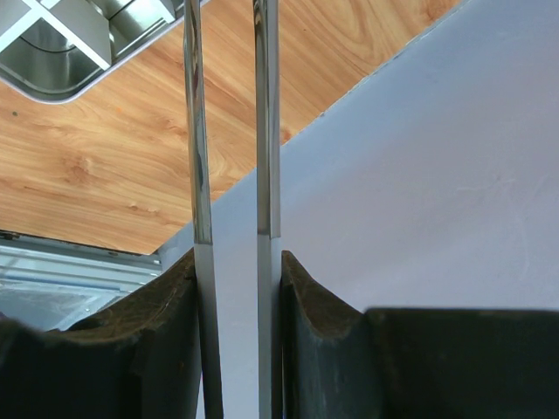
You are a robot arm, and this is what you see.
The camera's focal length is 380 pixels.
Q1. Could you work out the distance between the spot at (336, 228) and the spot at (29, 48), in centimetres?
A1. 30.7 centimetres

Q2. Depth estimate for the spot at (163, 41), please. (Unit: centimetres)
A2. 26.1 centimetres

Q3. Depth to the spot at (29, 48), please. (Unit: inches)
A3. 7.9 inches

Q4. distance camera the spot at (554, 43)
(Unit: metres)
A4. 0.330 metres

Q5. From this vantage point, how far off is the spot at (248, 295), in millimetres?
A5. 443 millimetres

